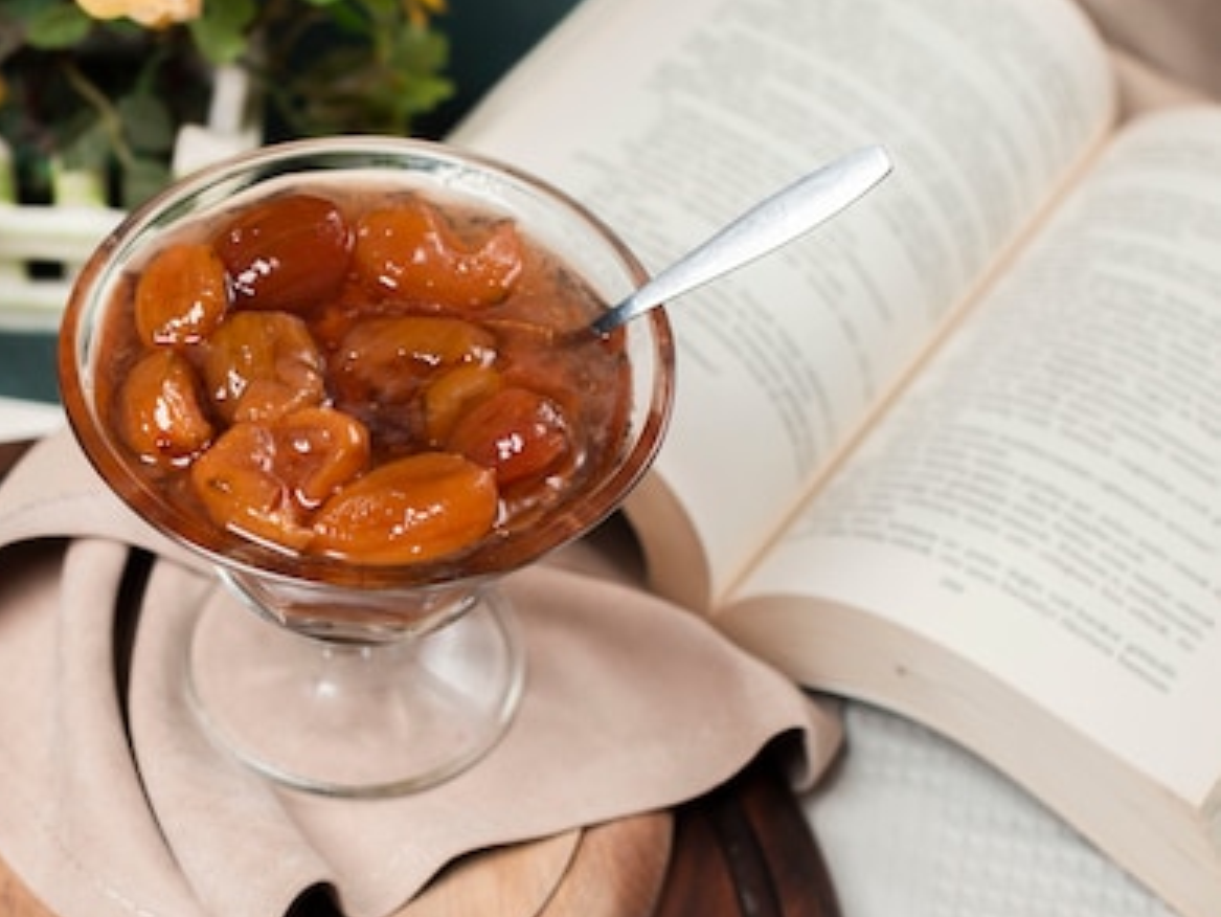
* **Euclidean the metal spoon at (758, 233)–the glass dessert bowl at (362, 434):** 4.1 inches
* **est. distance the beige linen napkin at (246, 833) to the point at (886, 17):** 12.1 inches
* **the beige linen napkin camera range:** 27.7 inches
